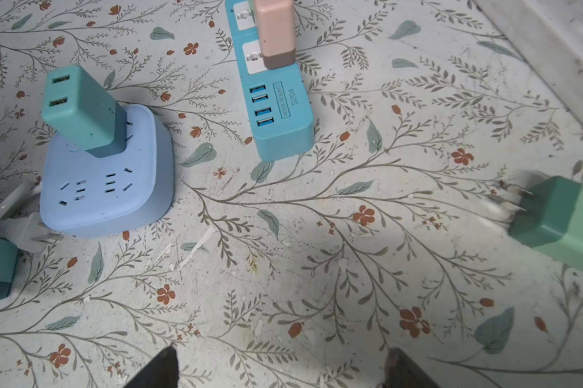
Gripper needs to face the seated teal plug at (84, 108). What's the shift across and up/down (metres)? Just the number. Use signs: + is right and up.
-0.128, 0.073
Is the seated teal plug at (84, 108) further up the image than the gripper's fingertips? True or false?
true
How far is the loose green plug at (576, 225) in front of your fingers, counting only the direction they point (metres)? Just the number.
0.068
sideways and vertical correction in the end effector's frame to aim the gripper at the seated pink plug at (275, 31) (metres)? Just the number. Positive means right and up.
-0.002, 0.118
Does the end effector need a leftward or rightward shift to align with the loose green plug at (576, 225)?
right
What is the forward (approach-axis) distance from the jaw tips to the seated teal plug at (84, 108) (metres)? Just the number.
0.118
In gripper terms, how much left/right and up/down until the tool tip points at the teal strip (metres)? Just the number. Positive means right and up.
0.004, 0.067
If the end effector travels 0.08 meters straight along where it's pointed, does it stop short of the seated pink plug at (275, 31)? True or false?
true
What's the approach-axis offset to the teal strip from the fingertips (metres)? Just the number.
0.144
